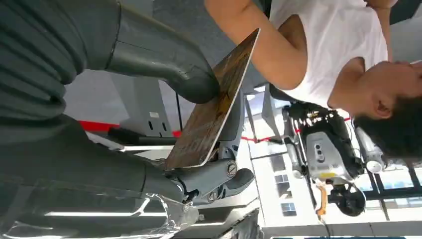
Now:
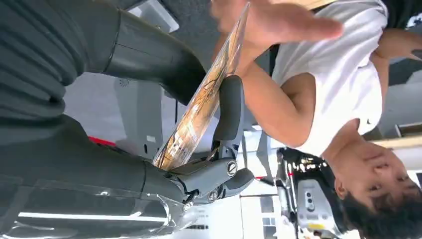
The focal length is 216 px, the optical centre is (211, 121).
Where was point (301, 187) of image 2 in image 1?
[310, 140]
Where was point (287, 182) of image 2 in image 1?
[295, 138]
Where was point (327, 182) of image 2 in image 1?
[335, 132]
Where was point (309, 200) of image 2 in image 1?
[319, 152]
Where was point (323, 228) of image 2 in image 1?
[335, 176]
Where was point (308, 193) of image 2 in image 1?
[317, 146]
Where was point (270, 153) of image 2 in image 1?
[275, 113]
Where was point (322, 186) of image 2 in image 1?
[331, 137]
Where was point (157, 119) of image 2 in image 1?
[157, 95]
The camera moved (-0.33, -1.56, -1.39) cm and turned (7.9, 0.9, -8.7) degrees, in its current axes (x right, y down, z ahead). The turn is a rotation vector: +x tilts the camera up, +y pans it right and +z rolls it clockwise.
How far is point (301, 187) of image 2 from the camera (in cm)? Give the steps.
Match in image 1: (310, 140)
Lens distortion: small
Without the rotation = (310, 140) rotated by (-7.9, -0.9, 8.7) degrees = (302, 185)
Shift in y = 185 - 187 = -2 px, too small to triangulate
Depth ≈ 146.7 cm
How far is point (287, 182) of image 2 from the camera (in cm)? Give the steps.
Match in image 1: (295, 138)
Lens distortion: small
Without the rotation = (295, 138) rotated by (-7.9, -0.9, 8.7) degrees = (287, 181)
Shift in y = 181 - 182 = -1 px, too small to triangulate
Depth ≈ 162.1 cm
